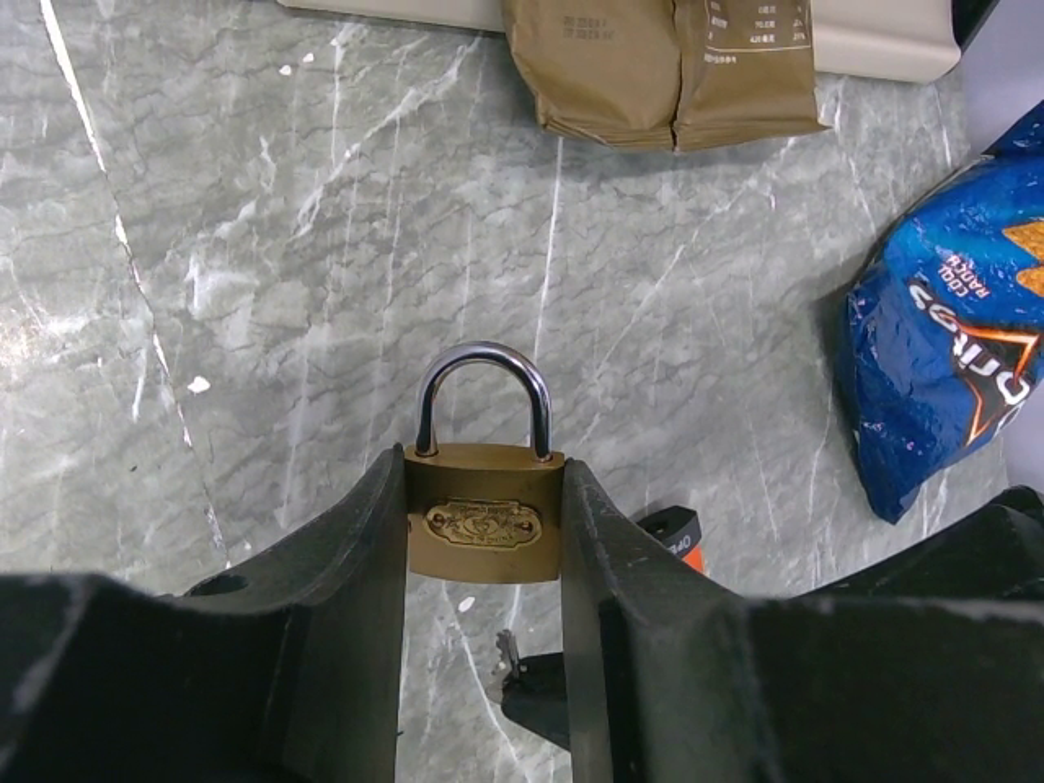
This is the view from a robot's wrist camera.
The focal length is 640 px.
I'm curious, is the brass padlock wider than 0.078 meters? True or false? Answer: False
Relative to the silver shackle, is the brass padlock up or down in the image? Answer: Down
